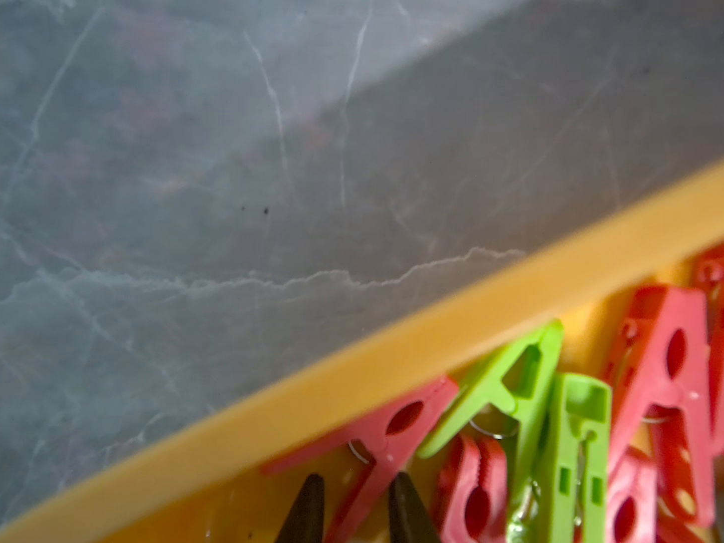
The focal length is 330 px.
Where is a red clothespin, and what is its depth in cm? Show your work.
Pixel: (654, 370)
Opposite edges: (651, 286), (662, 497)
Size in pixels = √((662 - 651)² + (497 - 286)²) = 211 px
Real size ≈ 4.9 cm
Depth = focal length × real size / size in pixels = 330 × 4.9 / 211 = 7.7 cm
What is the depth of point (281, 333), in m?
0.100
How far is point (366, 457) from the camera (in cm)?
9.1
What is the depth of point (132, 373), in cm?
10.3
